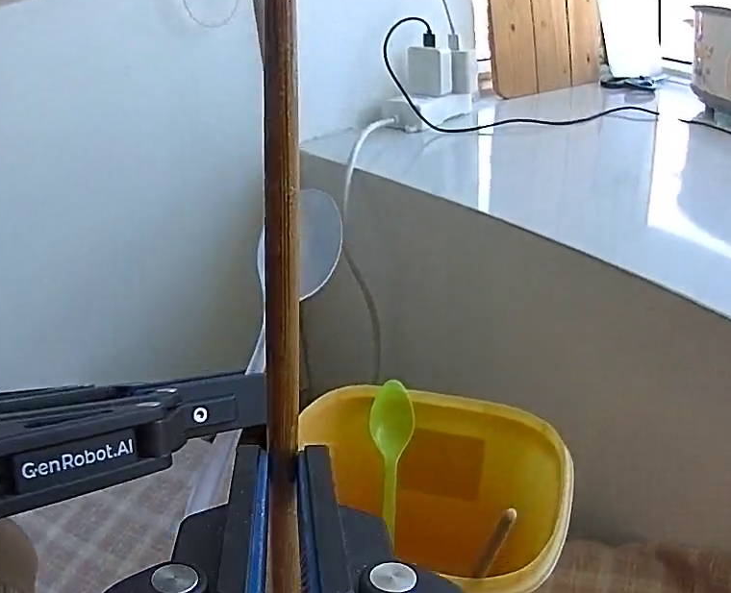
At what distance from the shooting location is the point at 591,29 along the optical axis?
0.801 meters

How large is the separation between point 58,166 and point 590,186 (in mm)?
428

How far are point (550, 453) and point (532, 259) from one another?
5.65 inches

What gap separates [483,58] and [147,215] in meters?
0.466

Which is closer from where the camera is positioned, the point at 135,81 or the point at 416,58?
the point at 135,81

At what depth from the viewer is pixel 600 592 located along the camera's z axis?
33.0cm

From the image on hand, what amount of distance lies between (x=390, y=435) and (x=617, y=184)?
287 mm

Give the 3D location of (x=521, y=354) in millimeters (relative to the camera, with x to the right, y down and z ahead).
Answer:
(112, 40, 412)

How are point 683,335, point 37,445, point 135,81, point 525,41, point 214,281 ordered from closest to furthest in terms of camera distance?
point 37,445 → point 683,335 → point 135,81 → point 214,281 → point 525,41

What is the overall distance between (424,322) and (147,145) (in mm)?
282

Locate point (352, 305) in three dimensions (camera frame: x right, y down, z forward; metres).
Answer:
(-0.012, 0.008, 0.568)

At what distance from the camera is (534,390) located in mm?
413

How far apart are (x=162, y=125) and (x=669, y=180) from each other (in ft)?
1.451

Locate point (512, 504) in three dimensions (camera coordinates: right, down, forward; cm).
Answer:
(8.4, 11.3, 30.8)

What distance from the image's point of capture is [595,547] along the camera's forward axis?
36.7 centimetres

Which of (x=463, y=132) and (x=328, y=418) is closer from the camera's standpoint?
(x=328, y=418)

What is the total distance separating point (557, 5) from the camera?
0.738m

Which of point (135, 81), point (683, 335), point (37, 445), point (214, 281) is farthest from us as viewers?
point (214, 281)

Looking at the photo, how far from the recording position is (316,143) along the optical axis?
56.8cm

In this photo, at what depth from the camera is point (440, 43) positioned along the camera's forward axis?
2.077 ft

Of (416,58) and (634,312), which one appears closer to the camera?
(634,312)

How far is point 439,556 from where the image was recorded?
346mm

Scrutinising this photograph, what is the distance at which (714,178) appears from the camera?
459 mm
